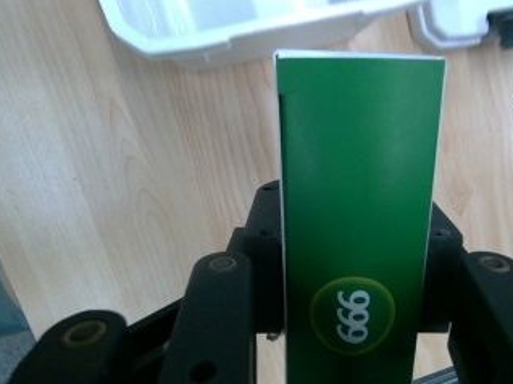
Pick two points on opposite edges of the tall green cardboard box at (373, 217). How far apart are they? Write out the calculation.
Actual size ≈ 2.9 cm
Opposite edges: (283, 217), (429, 217)
Apparent size = 429 - 283 = 146 px
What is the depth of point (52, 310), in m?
0.303
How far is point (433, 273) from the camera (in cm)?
7.9
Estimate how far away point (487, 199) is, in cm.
35.9
